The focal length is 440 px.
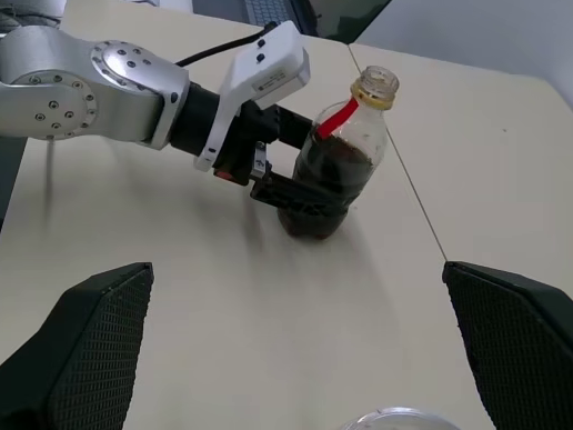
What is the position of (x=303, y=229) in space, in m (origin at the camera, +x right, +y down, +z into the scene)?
(0.014, 0.013, 0.376)

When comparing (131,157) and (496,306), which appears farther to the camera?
(131,157)

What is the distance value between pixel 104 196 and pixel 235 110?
143 millimetres

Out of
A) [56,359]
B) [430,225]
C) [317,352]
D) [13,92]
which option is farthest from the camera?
[430,225]

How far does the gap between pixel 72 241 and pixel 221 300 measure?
0.399 feet

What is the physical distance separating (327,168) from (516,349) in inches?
10.46

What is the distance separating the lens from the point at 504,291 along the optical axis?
0.082 m

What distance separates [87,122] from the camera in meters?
0.277

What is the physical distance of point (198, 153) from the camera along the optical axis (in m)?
0.317

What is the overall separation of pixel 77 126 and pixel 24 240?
10.1cm

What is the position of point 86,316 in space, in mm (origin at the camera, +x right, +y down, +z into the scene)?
(-32, 16, 68)

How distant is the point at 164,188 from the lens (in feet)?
1.239

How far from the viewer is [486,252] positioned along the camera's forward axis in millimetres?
455

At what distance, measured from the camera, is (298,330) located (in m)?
0.332

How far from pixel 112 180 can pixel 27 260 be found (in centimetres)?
9.9

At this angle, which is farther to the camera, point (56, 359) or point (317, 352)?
point (317, 352)

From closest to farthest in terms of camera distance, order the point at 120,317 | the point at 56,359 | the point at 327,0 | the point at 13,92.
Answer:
1. the point at 56,359
2. the point at 120,317
3. the point at 13,92
4. the point at 327,0

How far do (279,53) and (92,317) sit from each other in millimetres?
232

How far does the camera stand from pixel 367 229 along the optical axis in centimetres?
42.4

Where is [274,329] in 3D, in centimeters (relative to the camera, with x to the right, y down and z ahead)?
(-0.9, 8.6, 32.6)

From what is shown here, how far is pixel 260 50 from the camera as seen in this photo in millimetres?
282

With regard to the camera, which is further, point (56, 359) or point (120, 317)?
point (120, 317)

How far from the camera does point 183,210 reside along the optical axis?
36.9 centimetres
